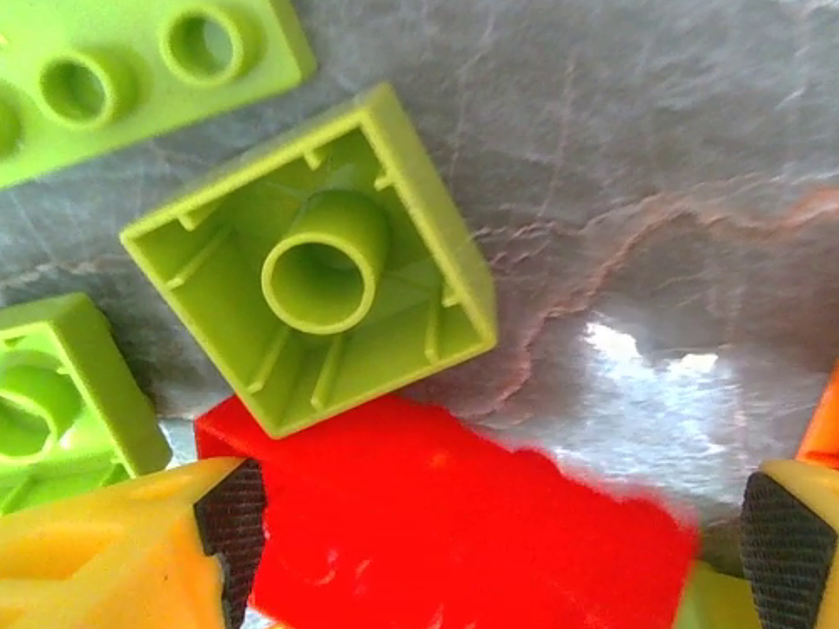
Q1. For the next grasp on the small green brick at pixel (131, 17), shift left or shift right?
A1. Confirmed: left.

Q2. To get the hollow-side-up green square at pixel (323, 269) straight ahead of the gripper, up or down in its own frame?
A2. It's up in the gripper's frame.

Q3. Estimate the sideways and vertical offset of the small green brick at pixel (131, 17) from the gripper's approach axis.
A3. It's 4.3 centimeters left and 6.3 centimeters up in the gripper's frame.

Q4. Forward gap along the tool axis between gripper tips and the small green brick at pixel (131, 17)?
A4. Something like 0.9 centimeters.

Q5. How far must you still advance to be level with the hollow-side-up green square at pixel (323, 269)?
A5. Close to 0.8 centimeters.

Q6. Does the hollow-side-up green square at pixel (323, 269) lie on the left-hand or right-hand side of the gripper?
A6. Left, as far as I can tell.

